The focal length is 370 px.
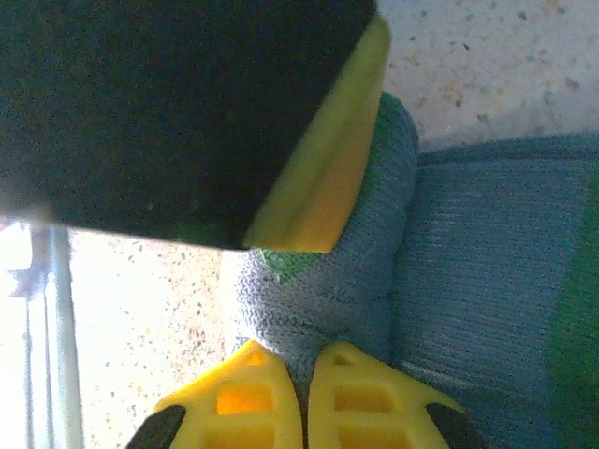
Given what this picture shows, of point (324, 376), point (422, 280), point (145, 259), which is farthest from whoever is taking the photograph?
point (145, 259)

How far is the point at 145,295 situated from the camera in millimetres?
185

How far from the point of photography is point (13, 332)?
287mm

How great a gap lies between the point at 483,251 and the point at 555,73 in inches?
1.95

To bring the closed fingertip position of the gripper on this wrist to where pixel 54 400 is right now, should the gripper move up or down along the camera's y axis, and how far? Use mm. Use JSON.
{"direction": "down", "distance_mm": 73}

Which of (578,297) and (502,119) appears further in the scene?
(502,119)

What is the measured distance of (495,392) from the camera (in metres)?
0.09

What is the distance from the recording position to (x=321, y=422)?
5.8 centimetres

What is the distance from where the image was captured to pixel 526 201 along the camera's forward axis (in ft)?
0.29

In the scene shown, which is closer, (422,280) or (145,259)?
(422,280)

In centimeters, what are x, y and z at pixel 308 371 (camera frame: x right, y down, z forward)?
(0.2, 3.0, 7.5)

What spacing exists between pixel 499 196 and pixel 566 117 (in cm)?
2.5

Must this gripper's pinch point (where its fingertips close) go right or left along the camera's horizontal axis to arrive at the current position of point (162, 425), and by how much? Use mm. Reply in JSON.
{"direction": "left", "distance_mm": 23}

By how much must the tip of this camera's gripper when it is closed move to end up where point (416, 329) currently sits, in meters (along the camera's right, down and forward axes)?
(0.029, -0.008, 0.004)

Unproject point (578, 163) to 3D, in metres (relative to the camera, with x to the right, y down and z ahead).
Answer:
(0.065, -0.015, 0.084)

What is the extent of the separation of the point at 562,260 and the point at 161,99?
89 millimetres

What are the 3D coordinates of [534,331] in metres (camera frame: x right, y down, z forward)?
(0.053, 0.023, 0.082)

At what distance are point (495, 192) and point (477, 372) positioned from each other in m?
0.04

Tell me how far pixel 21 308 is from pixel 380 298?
1.022 feet

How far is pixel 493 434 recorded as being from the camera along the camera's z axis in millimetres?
85

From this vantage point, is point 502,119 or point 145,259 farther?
point 145,259

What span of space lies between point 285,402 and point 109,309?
0.18 m

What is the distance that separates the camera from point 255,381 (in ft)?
0.23

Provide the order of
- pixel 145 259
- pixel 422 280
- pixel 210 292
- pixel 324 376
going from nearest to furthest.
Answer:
pixel 324 376
pixel 422 280
pixel 210 292
pixel 145 259

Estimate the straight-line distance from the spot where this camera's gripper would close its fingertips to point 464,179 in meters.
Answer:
0.06

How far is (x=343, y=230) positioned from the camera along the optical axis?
0.08 metres

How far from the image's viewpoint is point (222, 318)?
5.87 inches
